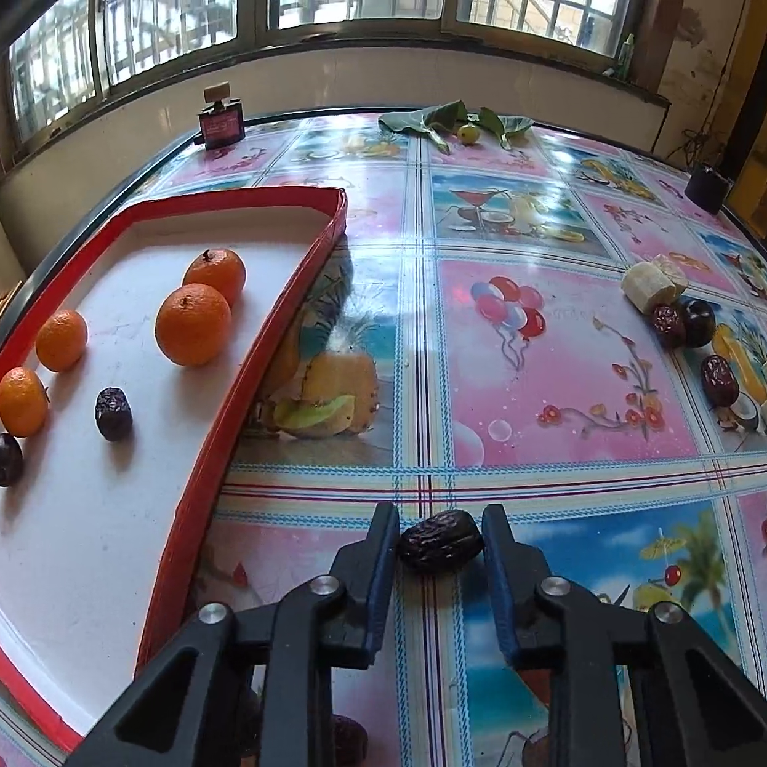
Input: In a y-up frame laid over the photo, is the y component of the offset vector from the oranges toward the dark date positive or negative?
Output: Negative.
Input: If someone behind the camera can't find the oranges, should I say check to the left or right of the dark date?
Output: Left.
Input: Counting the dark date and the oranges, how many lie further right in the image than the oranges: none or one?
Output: One.
